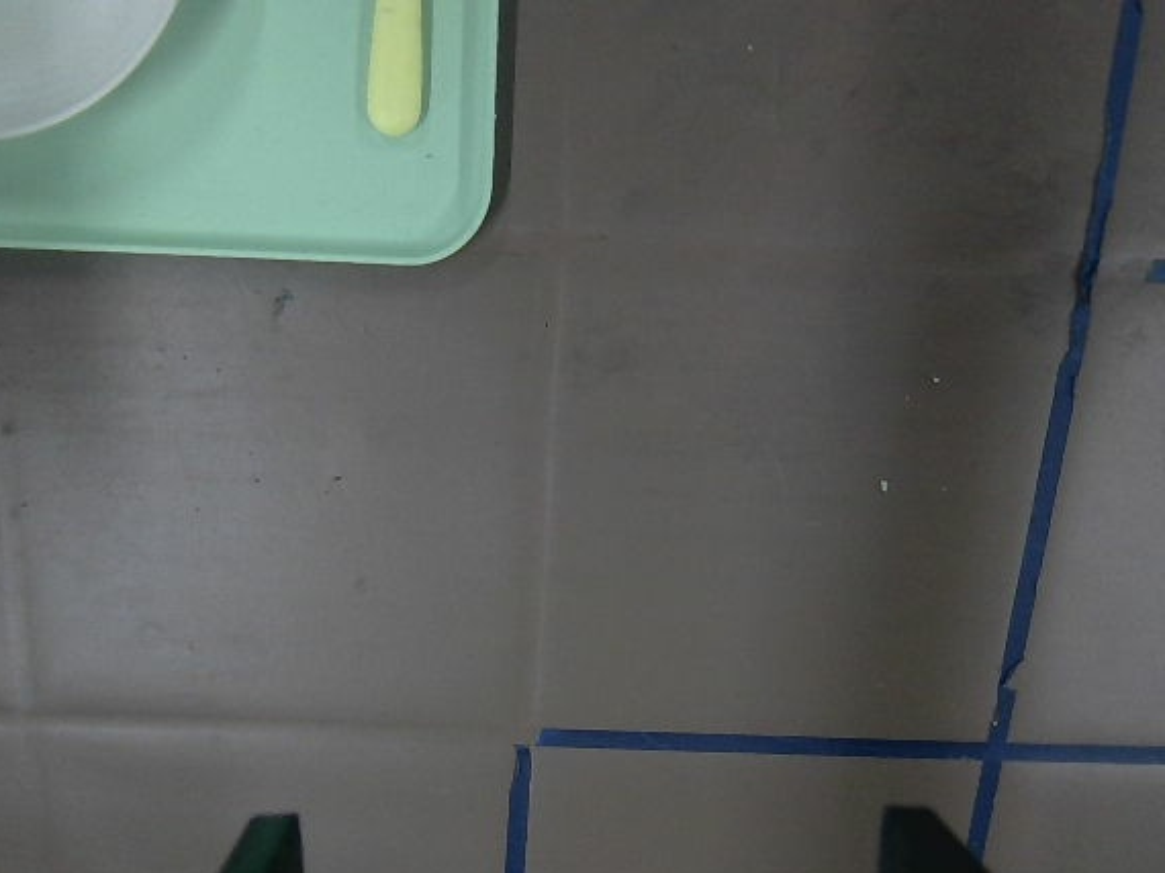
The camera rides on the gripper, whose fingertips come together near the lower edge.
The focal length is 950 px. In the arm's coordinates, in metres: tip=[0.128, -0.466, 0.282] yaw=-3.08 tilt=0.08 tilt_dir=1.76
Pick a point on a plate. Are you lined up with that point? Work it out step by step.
Plate: at (31, 62)
Spot straight below the gripper: (535, 497)
Gap right in the picture ~ -0.205 m
Gap up in the picture ~ 0.190 m
Picture right, in the arm's axes = (cos(yaw), sin(yaw)) = (cos(-3.08), sin(-3.08)) = (-0.998, -0.062)
Picture up, in the arm's axes = (-sin(yaw), cos(yaw)) = (0.062, -0.998)
Move = gap right * picture right + gap up * picture up = -0.205 * (-0.998, -0.062) + 0.190 * (0.062, -0.998) = (0.216, -0.177) m
New position = tip + move = (0.128, -0.466) + (0.216, -0.177) = (0.344, -0.643) m
Distance to move = sqrt(0.216**2 + (-0.177)**2) = 0.279 m
Lined up (within 0.02 m)? 0.279 >= 0.02, so no
